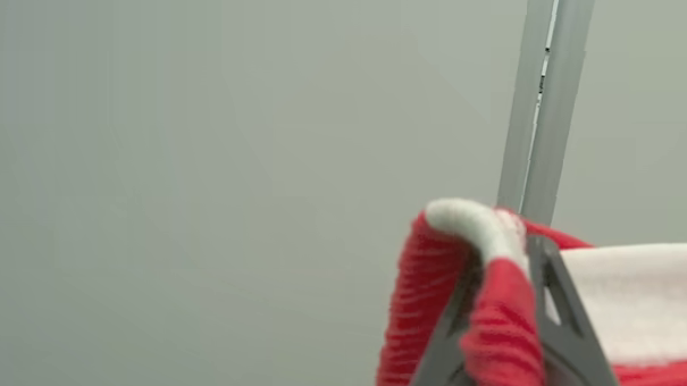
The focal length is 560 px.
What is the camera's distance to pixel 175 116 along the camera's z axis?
429 mm

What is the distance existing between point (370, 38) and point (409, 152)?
92mm

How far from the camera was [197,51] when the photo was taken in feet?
1.38

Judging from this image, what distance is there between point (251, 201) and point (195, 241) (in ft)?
0.16

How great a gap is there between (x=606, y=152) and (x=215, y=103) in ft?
1.10

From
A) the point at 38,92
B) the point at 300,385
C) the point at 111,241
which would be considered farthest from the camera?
the point at 300,385

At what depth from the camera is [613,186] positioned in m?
0.50

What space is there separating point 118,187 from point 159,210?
30 mm

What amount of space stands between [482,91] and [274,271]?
22.3 centimetres

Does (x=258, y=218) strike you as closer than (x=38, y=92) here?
No

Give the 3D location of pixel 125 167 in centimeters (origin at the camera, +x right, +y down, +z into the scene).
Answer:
(-14.6, -1.7, 43.1)

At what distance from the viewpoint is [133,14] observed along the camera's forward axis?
0.41 meters

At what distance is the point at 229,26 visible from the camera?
16.56 inches

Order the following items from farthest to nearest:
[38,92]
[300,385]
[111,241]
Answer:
1. [300,385]
2. [111,241]
3. [38,92]

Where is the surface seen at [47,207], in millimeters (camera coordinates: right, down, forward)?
(-194, 11, 428)

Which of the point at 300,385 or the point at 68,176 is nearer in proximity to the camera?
the point at 68,176

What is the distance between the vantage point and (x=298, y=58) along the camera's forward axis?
43.0cm

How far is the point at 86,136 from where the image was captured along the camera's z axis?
421 mm

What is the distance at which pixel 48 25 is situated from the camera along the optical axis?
0.40 meters

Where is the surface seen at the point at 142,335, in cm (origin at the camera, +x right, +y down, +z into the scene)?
(-15.0, 11.0, 46.9)

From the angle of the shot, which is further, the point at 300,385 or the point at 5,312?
the point at 300,385

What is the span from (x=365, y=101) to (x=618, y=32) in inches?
9.21

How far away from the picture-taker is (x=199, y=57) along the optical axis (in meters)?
0.42
